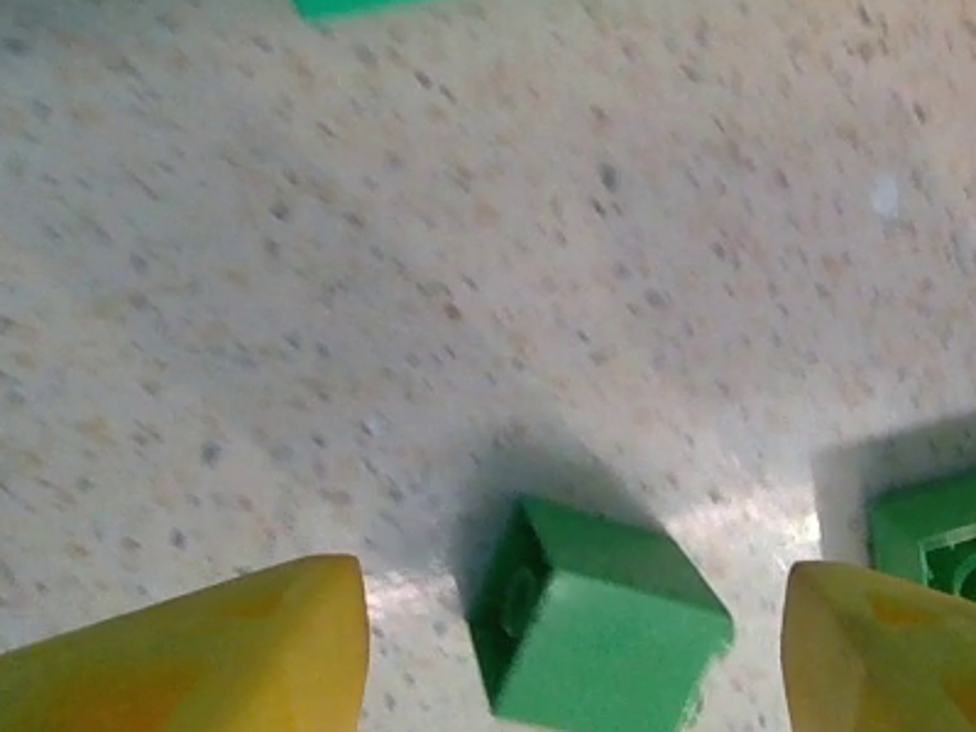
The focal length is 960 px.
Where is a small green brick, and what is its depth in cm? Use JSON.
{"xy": [598, 623], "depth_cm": 17.5}
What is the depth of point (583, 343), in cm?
19.9
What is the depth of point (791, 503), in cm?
21.8
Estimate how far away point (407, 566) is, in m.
0.198
